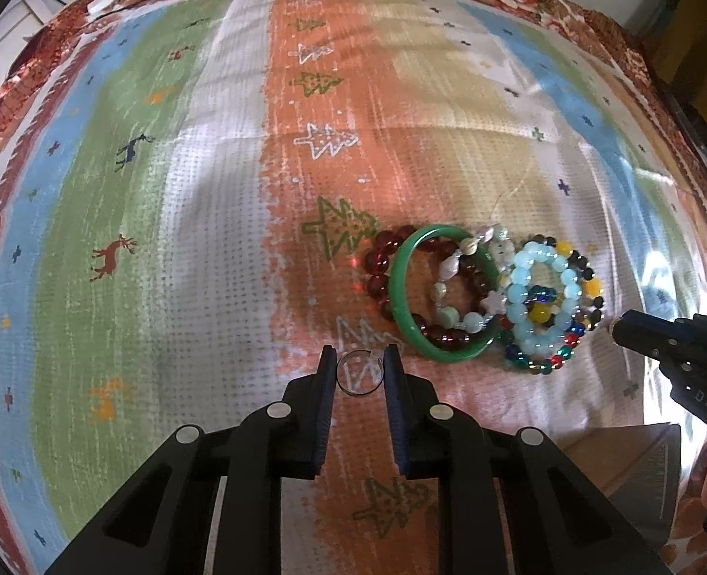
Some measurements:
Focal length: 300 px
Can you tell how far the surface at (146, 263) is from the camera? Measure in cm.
13.8 cm

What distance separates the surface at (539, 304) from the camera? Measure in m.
0.162 m

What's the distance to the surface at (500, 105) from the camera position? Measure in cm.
21.6 cm

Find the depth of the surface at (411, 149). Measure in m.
0.187 m

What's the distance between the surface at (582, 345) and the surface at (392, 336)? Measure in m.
0.140 m

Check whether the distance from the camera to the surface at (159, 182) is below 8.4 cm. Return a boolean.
False

